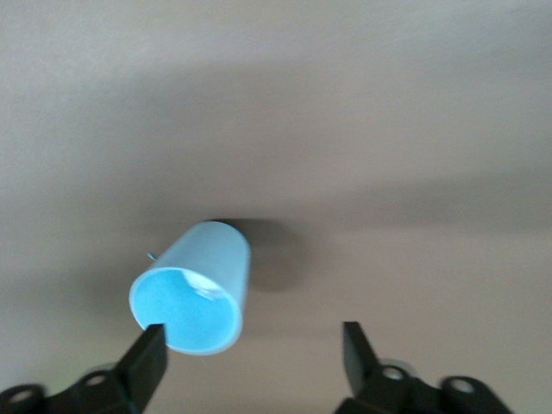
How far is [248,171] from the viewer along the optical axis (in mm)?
261

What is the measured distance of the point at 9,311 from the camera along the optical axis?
14.40 inches

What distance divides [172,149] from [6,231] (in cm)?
19.9

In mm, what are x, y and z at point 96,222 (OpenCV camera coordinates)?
(-163, 12, 298)

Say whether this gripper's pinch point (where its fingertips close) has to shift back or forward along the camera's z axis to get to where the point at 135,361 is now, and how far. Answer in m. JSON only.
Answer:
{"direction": "back", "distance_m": 0.045}

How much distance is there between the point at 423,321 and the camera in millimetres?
305

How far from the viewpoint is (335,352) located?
33.6 cm

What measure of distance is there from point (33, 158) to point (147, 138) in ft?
0.354

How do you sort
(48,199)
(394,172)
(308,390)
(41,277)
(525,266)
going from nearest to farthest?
(394,172) → (525,266) → (48,199) → (41,277) → (308,390)

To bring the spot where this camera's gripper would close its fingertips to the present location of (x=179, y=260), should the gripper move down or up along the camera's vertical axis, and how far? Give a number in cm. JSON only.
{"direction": "up", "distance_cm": 2.7}

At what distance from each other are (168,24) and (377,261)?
0.781ft

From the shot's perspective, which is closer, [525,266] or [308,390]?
[525,266]

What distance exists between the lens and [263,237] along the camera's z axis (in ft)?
0.938

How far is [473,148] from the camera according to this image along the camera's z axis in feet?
0.762

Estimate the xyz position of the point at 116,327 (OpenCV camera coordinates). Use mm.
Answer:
(-173, 128, 356)

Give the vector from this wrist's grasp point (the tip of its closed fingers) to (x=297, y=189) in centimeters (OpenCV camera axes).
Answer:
(2.6, -7.5, 9.9)

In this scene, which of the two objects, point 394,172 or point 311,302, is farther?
point 311,302

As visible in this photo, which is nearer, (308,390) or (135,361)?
(135,361)

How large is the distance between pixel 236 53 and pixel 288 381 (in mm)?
330

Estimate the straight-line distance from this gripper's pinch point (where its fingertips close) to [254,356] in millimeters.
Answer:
215

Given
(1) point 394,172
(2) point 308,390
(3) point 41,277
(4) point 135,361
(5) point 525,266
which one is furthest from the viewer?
(2) point 308,390

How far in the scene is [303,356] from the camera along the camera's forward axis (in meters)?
0.345

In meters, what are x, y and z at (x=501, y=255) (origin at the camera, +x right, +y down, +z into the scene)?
(0.179, 0.038, 0.265)

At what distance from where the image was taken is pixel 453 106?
222 mm

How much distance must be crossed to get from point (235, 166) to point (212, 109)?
0.045 metres

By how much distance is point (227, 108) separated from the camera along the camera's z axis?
23.9cm

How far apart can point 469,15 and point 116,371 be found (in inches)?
10.11
